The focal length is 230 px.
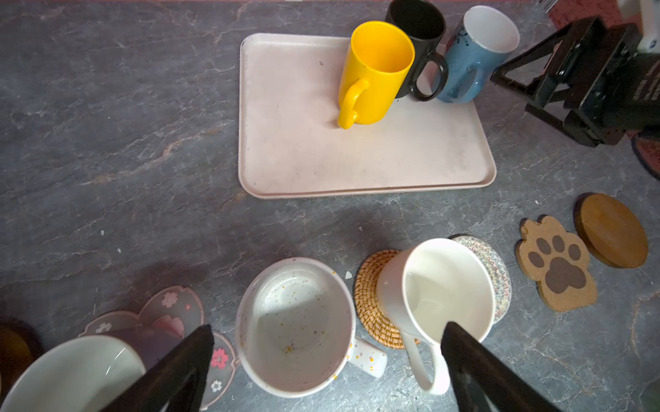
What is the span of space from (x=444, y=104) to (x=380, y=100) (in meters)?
0.164

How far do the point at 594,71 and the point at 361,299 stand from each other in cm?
29.5

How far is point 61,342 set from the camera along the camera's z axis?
9.08 inches

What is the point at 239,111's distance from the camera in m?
0.343

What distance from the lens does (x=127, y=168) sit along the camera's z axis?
0.964 ft

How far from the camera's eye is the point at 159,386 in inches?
2.61

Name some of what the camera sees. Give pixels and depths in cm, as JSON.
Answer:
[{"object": "speckled cream cup", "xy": [296, 324], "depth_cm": 25.2}]

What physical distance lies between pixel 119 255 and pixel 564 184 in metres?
0.648

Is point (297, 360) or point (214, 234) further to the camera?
point (214, 234)

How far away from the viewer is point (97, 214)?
0.272m

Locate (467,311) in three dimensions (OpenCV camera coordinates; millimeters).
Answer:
(128, 92, 213)

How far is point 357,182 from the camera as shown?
0.330 m

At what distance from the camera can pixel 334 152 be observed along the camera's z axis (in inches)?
13.40

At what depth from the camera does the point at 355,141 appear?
0.351 metres

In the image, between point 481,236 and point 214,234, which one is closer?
point 214,234

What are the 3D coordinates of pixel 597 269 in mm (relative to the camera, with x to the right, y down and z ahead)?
(401, 91, 343)

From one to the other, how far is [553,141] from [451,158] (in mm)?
217
